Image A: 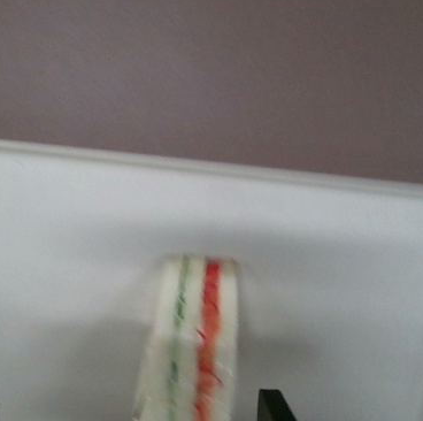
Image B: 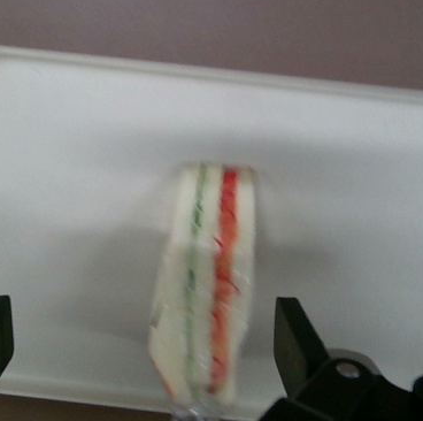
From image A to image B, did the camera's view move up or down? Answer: down
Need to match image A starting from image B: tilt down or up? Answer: up
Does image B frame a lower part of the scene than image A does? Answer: yes
